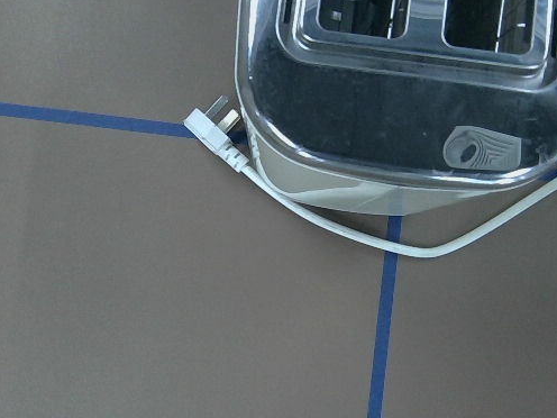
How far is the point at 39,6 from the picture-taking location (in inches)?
16.80

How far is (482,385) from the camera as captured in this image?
15.16 inches

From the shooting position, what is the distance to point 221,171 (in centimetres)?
40.8

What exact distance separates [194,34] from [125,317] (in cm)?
21.5

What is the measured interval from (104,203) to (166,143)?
0.206ft

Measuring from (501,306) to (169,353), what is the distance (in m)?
0.243

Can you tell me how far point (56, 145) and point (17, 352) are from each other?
151 mm

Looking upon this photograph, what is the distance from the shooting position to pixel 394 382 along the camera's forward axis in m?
0.388

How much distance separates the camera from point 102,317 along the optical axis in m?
0.401

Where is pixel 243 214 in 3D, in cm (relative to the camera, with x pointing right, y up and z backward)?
(-2.6, -0.4, -40.4)

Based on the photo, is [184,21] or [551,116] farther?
[184,21]

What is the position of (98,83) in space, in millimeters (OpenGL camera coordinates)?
(-133, 93, -419)

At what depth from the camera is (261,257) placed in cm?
40.1

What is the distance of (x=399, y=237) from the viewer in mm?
398

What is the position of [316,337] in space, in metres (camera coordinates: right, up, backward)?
(0.027, -0.093, -0.393)

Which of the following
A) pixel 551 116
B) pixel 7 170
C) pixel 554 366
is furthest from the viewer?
pixel 7 170

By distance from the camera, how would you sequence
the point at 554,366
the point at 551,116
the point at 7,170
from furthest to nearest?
the point at 7,170 > the point at 554,366 > the point at 551,116

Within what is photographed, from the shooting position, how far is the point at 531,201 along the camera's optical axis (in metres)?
0.391

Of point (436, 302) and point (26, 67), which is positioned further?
point (26, 67)

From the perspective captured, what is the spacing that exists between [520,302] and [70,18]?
0.396m

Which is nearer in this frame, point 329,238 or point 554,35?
point 554,35

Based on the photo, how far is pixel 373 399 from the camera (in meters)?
0.387

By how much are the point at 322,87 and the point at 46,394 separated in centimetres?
31.2
